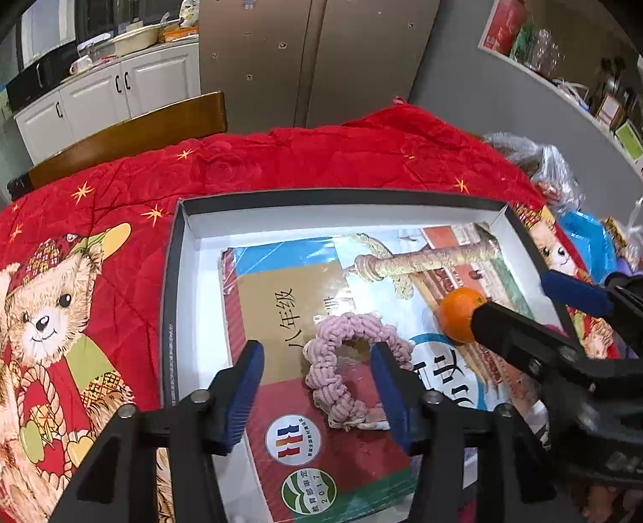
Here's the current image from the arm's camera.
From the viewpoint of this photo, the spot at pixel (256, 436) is eleven centimetres away.
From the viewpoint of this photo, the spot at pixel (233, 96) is eighty-four centimetres away.
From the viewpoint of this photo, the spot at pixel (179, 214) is fifteen centimetres away.
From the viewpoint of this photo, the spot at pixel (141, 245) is seventeen centimetres away.
